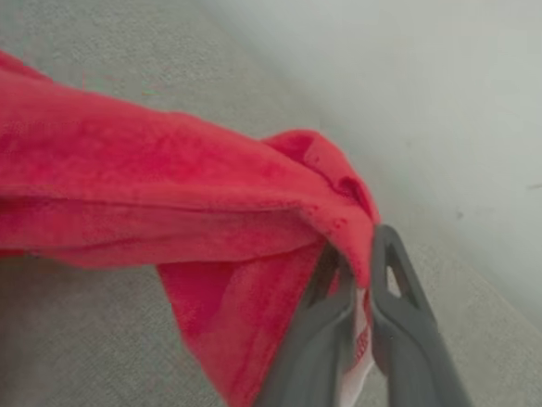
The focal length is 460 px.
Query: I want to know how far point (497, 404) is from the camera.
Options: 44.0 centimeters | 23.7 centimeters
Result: 23.7 centimeters
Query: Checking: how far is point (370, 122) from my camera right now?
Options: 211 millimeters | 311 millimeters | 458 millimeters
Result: 458 millimeters
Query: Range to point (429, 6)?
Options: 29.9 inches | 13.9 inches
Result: 13.9 inches
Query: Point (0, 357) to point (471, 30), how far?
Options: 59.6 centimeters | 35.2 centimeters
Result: 35.2 centimeters
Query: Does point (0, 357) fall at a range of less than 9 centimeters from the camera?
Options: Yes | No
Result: No
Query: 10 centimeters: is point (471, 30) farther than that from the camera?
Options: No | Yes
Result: Yes
